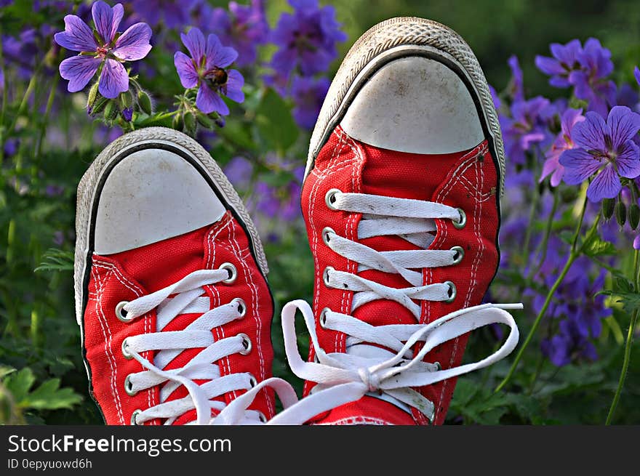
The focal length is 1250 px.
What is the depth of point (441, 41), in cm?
63.0
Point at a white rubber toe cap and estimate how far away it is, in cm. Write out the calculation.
Location: (414, 110)
Edges: (350, 104), (477, 114)
Size in the image = √((477 - 350)² + (114 - 104)²) = 127 px
Real size ≈ 6.5 cm
Distance from the camera = focal length × real size / size in the image = 1250 × 6.5 / 127 = 64.0 cm
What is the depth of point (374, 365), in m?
0.606
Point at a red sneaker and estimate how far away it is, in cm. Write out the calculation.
Location: (398, 227)
Edges: (378, 422), (419, 18)
Size in the image = √((419 - 378)² + (422 - 18)²) = 406 px
Real size ≈ 20.9 cm
Distance from the camera = focal length × real size / size in the image = 1250 × 20.9 / 406 = 64.3 cm
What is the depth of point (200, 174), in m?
0.646
